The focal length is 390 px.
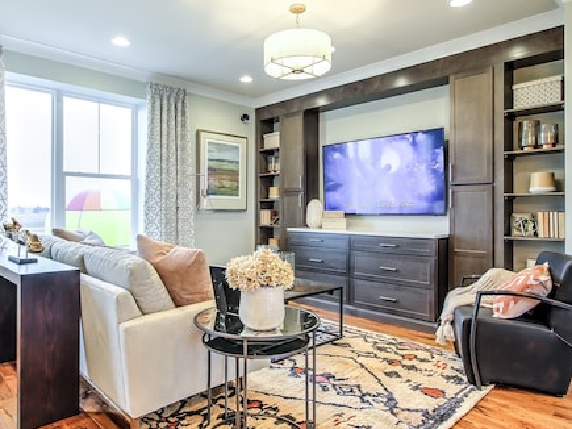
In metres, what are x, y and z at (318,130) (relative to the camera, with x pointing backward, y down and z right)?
(-5.40, -1.14, 0.44)

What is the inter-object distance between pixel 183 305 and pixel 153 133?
9.96ft

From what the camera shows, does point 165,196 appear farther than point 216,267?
Yes

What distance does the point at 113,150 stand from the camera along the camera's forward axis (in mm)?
4682

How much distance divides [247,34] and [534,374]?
3484 millimetres

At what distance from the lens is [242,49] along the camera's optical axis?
3998 mm

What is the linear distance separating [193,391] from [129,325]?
59 centimetres

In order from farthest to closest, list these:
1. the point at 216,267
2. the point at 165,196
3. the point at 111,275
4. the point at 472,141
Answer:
the point at 165,196, the point at 472,141, the point at 216,267, the point at 111,275

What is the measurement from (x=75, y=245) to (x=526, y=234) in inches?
145

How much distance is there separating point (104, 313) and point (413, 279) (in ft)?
9.56

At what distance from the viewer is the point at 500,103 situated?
3.61 metres

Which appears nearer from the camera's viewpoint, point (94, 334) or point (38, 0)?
point (94, 334)

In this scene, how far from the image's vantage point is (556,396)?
8.25ft

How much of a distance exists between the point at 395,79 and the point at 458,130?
920 millimetres

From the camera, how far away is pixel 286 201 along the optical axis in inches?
214

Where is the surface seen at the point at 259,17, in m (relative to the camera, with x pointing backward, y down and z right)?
(-3.33, -1.67, -0.23)

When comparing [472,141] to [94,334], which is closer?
[94,334]

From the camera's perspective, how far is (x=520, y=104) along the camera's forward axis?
355cm

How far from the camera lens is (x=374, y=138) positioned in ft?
15.4

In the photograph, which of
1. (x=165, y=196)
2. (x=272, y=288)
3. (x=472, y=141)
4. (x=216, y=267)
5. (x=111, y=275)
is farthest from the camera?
(x=165, y=196)

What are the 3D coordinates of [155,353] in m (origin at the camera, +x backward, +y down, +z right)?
(-2.02, 0.72, -0.68)

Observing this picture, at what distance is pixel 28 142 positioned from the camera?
4008mm

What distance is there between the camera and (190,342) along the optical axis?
216cm
